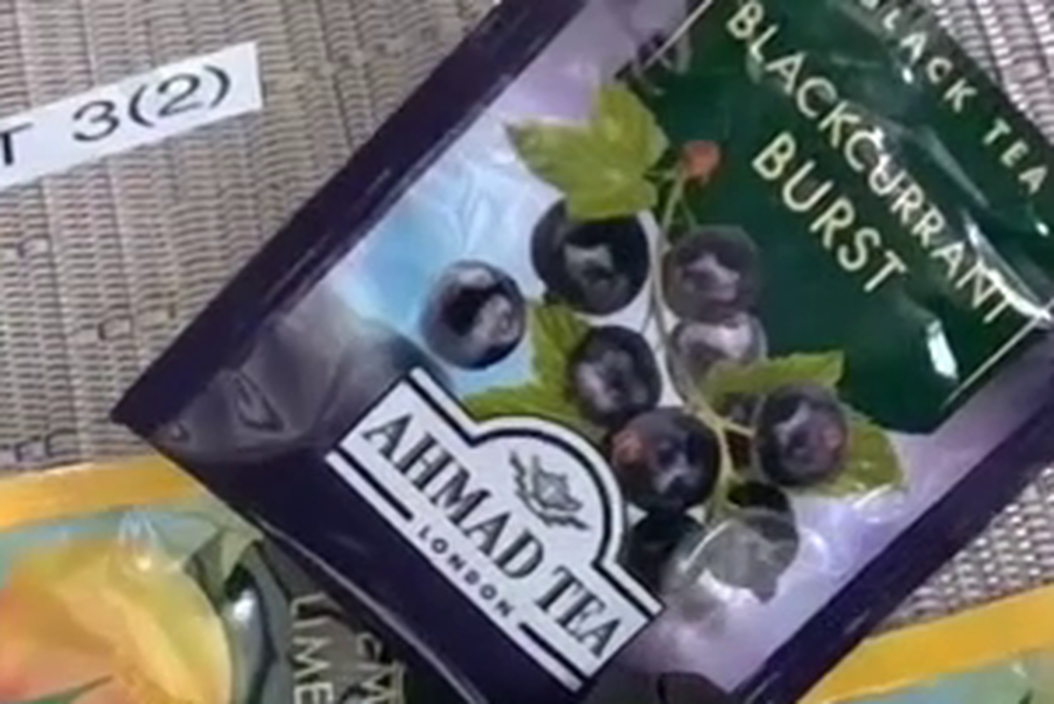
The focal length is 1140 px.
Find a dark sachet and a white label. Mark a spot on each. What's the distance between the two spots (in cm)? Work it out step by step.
Dark sachet: pixel (688, 323), depth: about 10.6 cm
White label: pixel (173, 99), depth: about 12.6 cm
Gap in the image plane: about 6.2 cm
Depth gap = 12.6 - 10.6 = 2.0 cm
Total distance = sqrt(gap in the image plane^2 + depth gap^2) = sqrt(6.2^2 + 2.0^2) = 6.5 cm
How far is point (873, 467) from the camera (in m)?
0.10
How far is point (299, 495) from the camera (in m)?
0.11
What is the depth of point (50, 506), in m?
0.12
